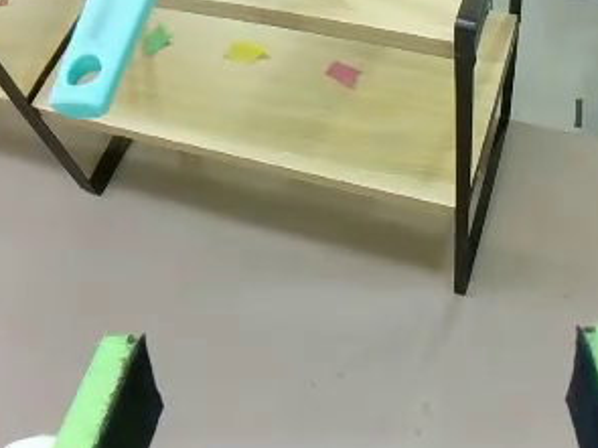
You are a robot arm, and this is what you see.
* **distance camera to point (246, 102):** 60 centimetres
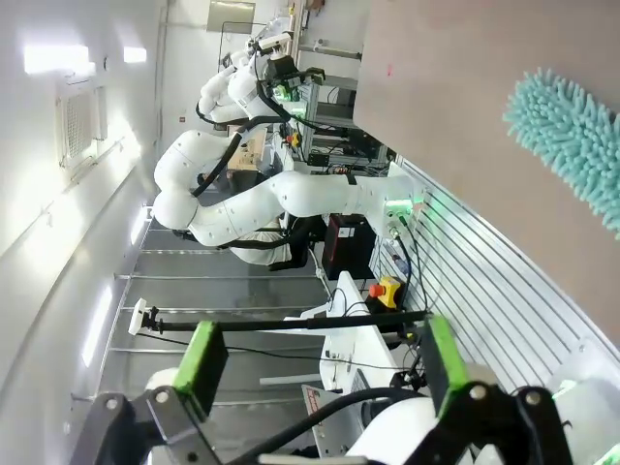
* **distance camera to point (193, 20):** 506 centimetres
